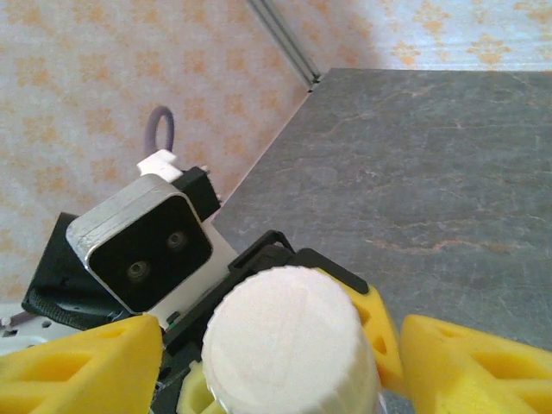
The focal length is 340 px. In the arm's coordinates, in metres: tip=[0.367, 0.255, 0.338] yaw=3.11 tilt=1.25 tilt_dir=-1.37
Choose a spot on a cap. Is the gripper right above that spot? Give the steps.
Cap: pixel (289, 345)
Going straight down, the gripper lands at: (280, 330)
Error right in the image ≈ 0.009 m
Error up in the image ≈ -0.009 m
Image right, in the arm's axes = (cos(yaw), sin(yaw)) = (cos(3.11), sin(3.11)) = (-1.000, 0.032)
Image up, in the arm's axes = (-sin(yaw), cos(yaw)) = (-0.032, -1.000)
Move = error right × image right + error up × image up = 0.009 × (-1.000, 0.032) + (-0.009) × (-0.032, -1.000) = (-0.009, 0.009) m
New position = tip + move = (0.367, 0.255) + (-0.009, 0.009) = (0.358, 0.264) m
Length of the move = √((-0.009)² + 0.009²) = 0.013 m
Lined up (within 0.02 m)? 0.013 < 0.02, so yes
